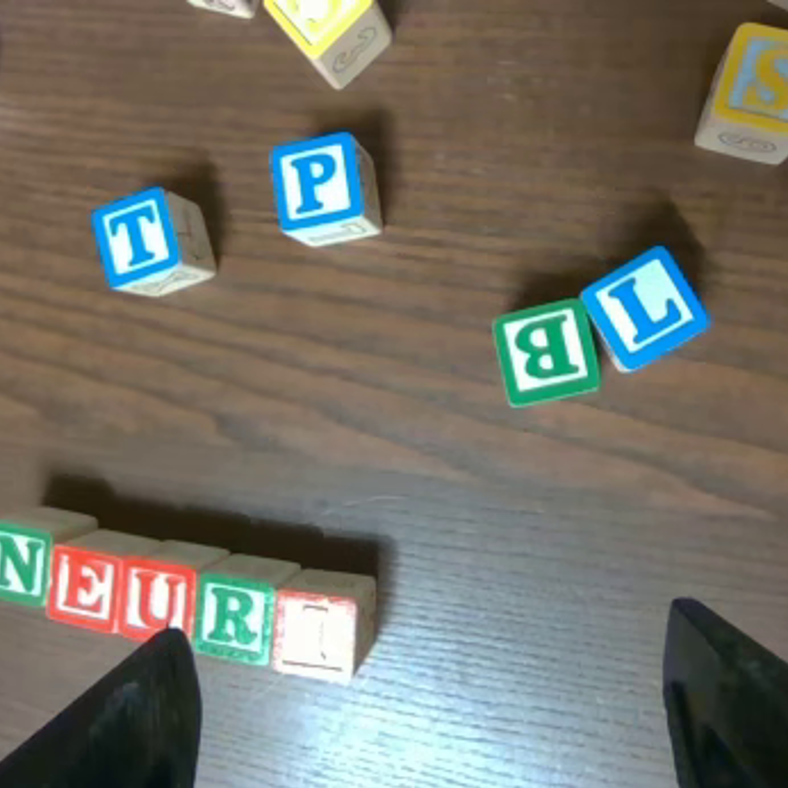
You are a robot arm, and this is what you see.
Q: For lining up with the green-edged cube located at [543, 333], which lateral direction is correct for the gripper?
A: right
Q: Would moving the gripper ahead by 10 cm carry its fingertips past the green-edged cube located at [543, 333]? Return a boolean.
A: false
